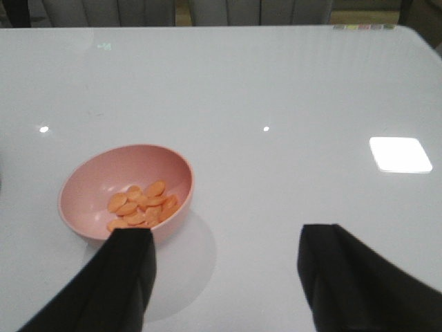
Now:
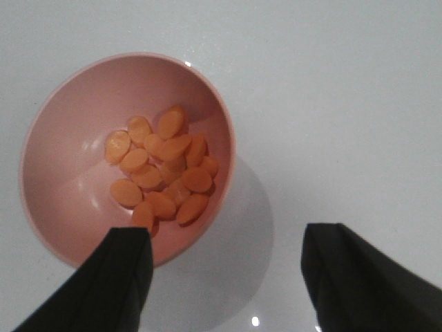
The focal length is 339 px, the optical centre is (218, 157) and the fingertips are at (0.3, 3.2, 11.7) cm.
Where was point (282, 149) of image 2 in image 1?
[226, 212]
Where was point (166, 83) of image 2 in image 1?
[157, 164]
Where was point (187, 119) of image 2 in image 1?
[166, 188]
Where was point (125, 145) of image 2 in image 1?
[122, 201]
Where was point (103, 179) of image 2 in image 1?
[104, 219]
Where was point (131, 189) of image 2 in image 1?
[122, 224]
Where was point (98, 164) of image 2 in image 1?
[102, 210]
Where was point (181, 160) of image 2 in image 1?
[158, 209]
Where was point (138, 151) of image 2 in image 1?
[131, 203]
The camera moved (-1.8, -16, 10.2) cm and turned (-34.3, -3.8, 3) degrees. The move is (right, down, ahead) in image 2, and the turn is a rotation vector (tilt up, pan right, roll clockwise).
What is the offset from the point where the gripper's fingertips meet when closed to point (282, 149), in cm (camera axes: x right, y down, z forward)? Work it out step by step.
Match in image 1: (226, 212)
Lens distortion: small
With the camera's turn undone = (226, 212) rotated by (34.3, 3.8, -3) degrees = (248, -3)
Disparity in y = -3 − 149 = -152 px
Pixels from centre = -3 − 157 = -160 px
Depth = (focal length × move down − pixels from centre × move ahead) ÷ disparity = (339 × (-16) − (-160) × 10.2) ÷ (-152) = (-5424 − (-1632)) ÷ (-152) = -3792 ÷ (-152) = 24.9 cm
Right of the camera = (x − centre x) × depth ÷ focal length = (282 − 218) × 24.9 ÷ 339 = 4.7 cm
Down from the camera = (y − centre y) × depth ÷ focal length = (149 − 157) × 24.9 ÷ 339 = -0.6 cm
From the fingertips = (right, down, depth) − fingertips = (4.7, -0.6, 24.9) − (0.3, 3.2, 11.7) = (4.4, -3.8, 13.2) cm
If I closed now, would that point be between the fingertips? no
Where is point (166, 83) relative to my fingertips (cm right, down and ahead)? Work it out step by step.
Match in image 1: (157, 164)
Lens distortion: small
With the camera's turn undone = (157, 164) rotated by (34.3, 3.8, -3) degrees = (166, -59)
Disparity in y = -59 − 83 = -142 px
Pixels from centre = -59 − 157 = -216 px
Depth = (focal length × move down − pixels from centre × move ahead) ÷ disparity = (339 × (-16) − (-216) × 10.2) ÷ (-142) = (-5424 − (-2203.2)) ÷ (-142) = -3220.8 ÷ (-142) = 22.7 cm
Right of the camera = (x − centre x) × depth ÷ focal length = (166 − 218) × 22.7 ÷ 339 = -3.5 cm
Down from the camera = (y − centre y) × depth ÷ focal length = (83 − 157) × 22.7 ÷ 339 = -5.0 cm
From the fingertips = (right, down, depth) − fingertips = (-3.5, -5.0, 22.7) − (0.3, 3.2, 11.7) = (-3.8, -8.2, 11.0) cm
If I closed now, would that point be between the fingertips? no
